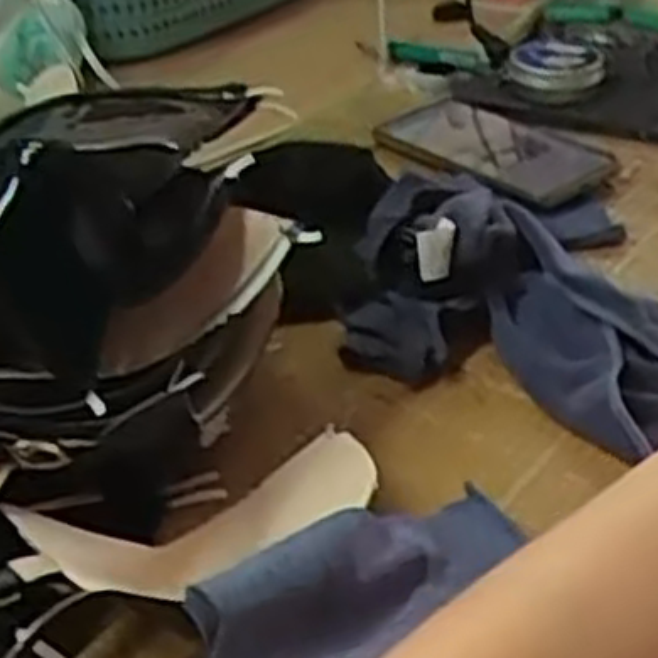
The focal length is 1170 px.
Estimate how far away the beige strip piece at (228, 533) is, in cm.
46.9
